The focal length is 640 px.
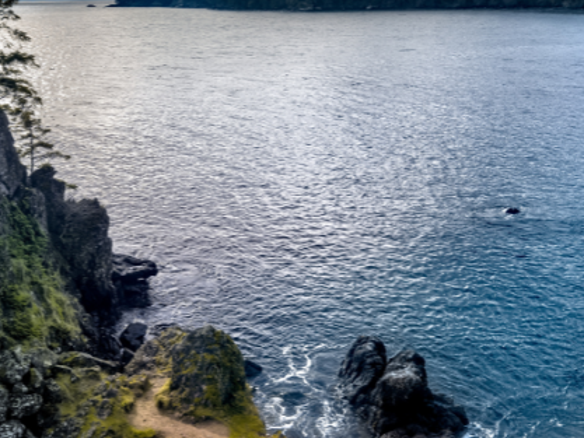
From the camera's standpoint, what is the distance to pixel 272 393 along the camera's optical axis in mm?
37876

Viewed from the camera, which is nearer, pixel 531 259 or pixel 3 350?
pixel 3 350

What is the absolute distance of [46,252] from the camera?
4523cm

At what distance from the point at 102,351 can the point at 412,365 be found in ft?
66.8

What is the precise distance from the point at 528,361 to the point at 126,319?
28.3 meters

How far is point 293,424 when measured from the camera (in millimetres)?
35252

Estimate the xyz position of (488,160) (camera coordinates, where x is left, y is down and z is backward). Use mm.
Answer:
(-24090, -7029, -79845)

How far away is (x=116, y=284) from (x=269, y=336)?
1399cm

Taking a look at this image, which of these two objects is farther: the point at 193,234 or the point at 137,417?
the point at 193,234

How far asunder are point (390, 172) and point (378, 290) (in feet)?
99.0

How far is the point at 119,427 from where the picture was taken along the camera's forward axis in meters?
29.5

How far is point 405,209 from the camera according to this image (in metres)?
65.3

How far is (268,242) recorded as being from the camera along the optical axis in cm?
5834

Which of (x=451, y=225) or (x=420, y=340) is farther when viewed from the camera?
(x=451, y=225)

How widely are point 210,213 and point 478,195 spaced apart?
28.2m

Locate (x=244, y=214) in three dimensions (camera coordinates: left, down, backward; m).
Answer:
(4.91, -0.29, -65.39)

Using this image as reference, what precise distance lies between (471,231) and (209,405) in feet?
116

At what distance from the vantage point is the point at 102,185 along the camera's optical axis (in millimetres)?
73289

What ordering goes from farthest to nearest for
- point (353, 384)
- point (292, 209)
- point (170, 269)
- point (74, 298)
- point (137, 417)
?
point (292, 209) → point (170, 269) → point (74, 298) → point (353, 384) → point (137, 417)

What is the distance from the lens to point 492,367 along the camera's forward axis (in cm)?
3919

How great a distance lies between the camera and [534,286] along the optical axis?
48278mm

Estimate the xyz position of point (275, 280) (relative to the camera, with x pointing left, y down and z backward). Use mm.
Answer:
(1390, 5101, -51489)

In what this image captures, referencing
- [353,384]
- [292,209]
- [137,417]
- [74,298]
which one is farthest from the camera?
[292,209]
